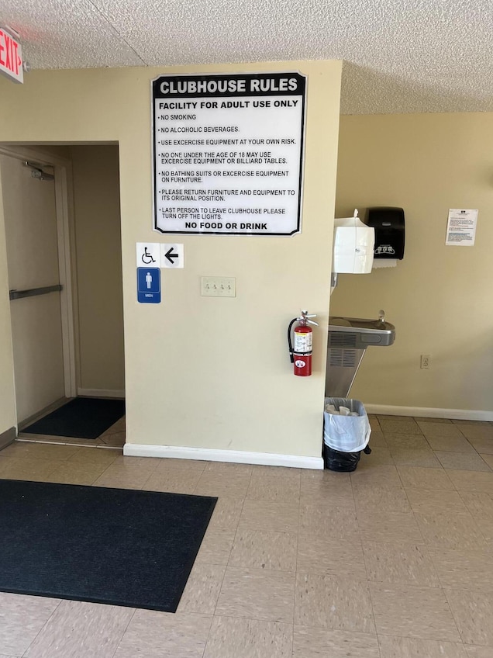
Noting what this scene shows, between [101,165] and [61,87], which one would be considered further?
[101,165]

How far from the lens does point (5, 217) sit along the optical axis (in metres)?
3.05

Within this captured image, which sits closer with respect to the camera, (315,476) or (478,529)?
(478,529)

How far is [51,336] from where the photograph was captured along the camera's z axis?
378 cm

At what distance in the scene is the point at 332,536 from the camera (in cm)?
216

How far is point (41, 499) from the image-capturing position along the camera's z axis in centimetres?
246

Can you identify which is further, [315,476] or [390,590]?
[315,476]

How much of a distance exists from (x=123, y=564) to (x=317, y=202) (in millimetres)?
2093

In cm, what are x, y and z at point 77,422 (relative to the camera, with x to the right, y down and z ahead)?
(-133, 73, 350)

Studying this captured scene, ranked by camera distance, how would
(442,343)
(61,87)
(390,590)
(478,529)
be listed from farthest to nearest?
(442,343)
(61,87)
(478,529)
(390,590)

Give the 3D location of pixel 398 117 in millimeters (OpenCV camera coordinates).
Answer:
(1151, -1606, 3387)

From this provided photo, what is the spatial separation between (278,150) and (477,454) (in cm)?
240

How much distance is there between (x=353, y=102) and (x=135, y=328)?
219cm

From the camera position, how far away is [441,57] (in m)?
2.38

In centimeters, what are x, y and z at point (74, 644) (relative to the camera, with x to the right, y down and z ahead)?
(-61, 111, 157)

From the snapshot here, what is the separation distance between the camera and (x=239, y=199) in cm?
262

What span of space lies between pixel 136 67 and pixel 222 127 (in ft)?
2.04

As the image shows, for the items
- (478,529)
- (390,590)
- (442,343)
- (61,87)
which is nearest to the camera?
(390,590)

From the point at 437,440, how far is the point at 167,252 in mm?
2353

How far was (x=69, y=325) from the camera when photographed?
395cm

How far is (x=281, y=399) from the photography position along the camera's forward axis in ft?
9.20

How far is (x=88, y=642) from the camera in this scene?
1579mm

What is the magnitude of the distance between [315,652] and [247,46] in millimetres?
2695
